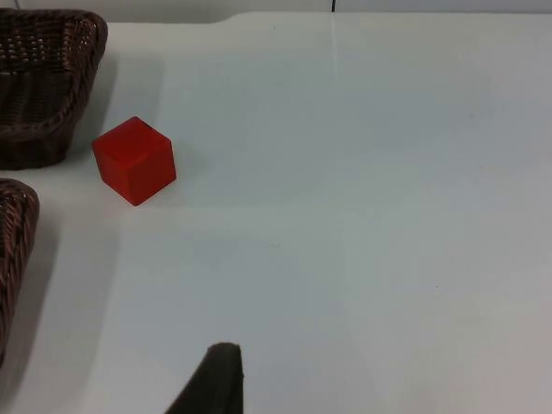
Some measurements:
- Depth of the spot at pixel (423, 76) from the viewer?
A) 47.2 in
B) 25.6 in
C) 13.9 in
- B
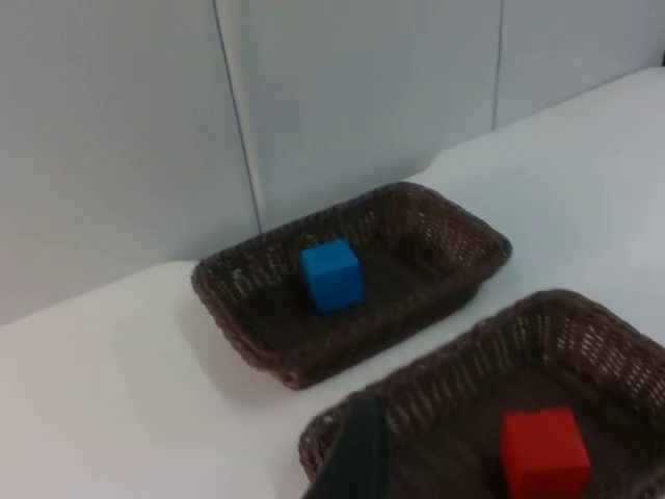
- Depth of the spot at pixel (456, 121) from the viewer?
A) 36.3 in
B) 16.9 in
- A
